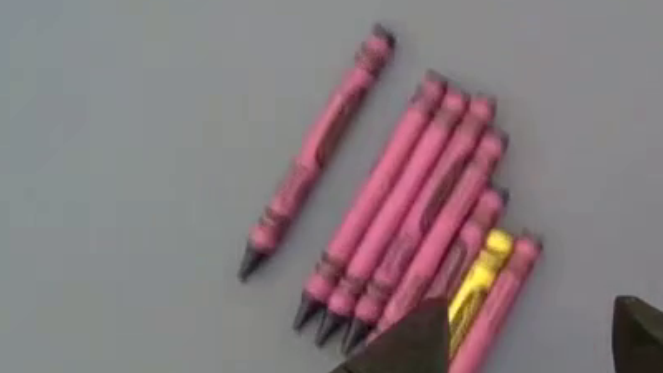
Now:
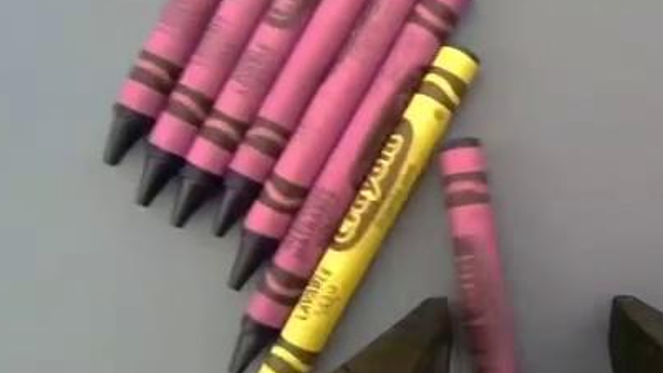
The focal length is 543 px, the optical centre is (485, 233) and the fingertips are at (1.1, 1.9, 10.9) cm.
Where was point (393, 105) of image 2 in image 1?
[459, 271]
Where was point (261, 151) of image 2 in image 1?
[373, 304]
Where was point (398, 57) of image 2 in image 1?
[459, 240]
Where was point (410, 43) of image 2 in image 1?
[468, 234]
